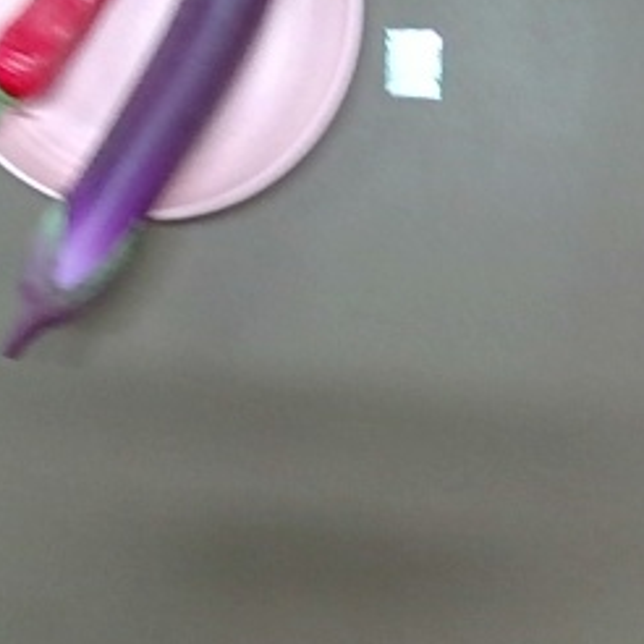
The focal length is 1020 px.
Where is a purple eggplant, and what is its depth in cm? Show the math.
Pixel: (90, 231)
Edges: (129, 95), (198, 132)
Size in pixels = sqrt((198 - 129)**2 + (132 - 95)**2) = 78 px
Real size ~ 3.3 cm
Depth = focal length * real size / size in pixels = 1020 * 3.3 / 78 = 43.2 cm
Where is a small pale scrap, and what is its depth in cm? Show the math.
Pixel: (409, 48)
Edges: (414, 30), (414, 98)
Size in pixels = 98 - 30 = 68 px
Real size ~ 3.2 cm
Depth = focal length * real size / size in pixels = 1020 * 3.2 / 68 = 48.0 cm
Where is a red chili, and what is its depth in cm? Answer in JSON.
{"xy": [37, 45], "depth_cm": 45.6}
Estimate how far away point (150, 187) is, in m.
0.45
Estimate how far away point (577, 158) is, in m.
0.50
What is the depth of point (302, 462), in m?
0.51
